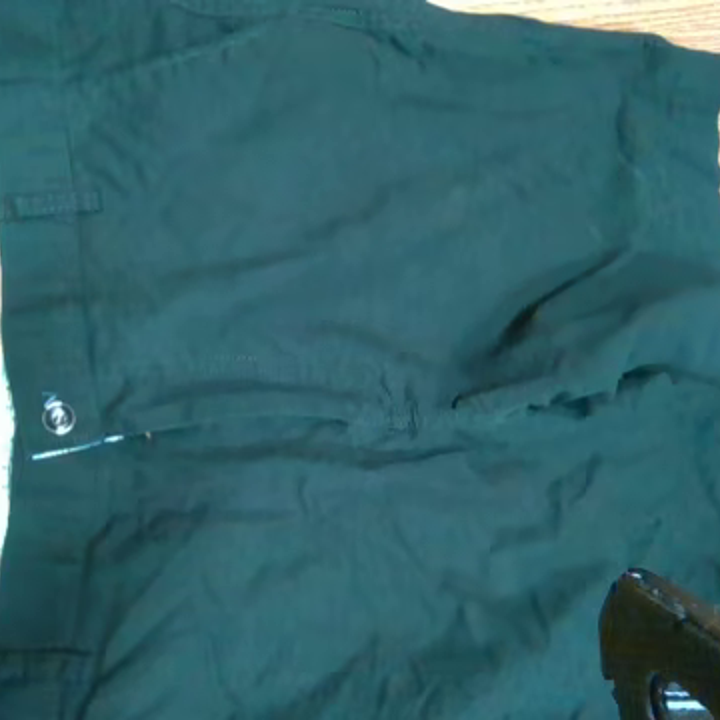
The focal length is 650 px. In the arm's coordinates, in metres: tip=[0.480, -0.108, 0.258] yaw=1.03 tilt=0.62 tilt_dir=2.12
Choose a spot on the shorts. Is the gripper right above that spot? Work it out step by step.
Shorts: at (359, 361)
Spot straight below the gripper: (142, 463)
Offset right in the picture ≈ 0.120 m
Offset up in the picture ≈ 0.058 m
Picture right, in the arm's axes = (cos(yaw), sin(yaw)) = (cos(1.03), sin(1.03)) = (0.515, 0.857)
Picture up, in the arm's axes = (-sin(yaw), cos(yaw)) = (-0.857, 0.515)
Move = offset right · picture right + offset up · picture up = 0.120 · (0.515, 0.857) + 0.058 · (-0.857, 0.515) = (0.012, 0.133) m
Target = tip + move = (0.480, -0.108) + (0.012, 0.133) = (0.492, 0.025) m
Length of the move = √(0.012² + 0.133²) = 0.134 m
Lined up (within 0.02 m)? 0.134 ≥ 0.02, so no
